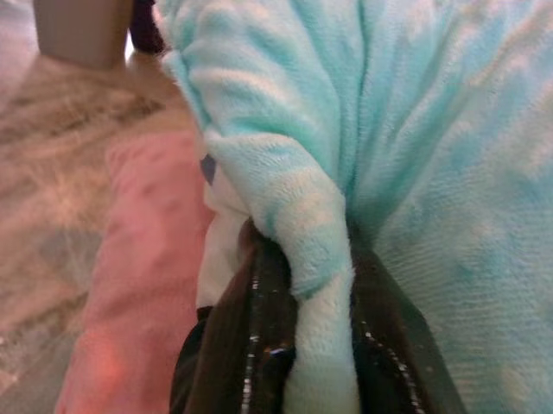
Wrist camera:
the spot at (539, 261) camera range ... 6.7 cm
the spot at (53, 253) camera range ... 54.6 cm
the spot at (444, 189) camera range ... 8.1 cm
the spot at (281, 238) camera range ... 6.7 cm
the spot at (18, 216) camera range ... 58.3 cm
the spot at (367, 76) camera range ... 9.5 cm
